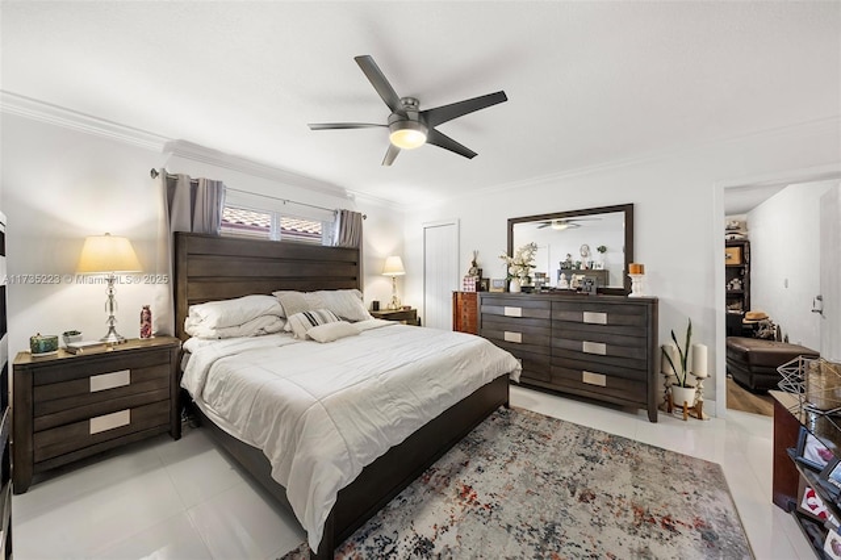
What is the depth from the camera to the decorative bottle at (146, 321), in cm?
261.0
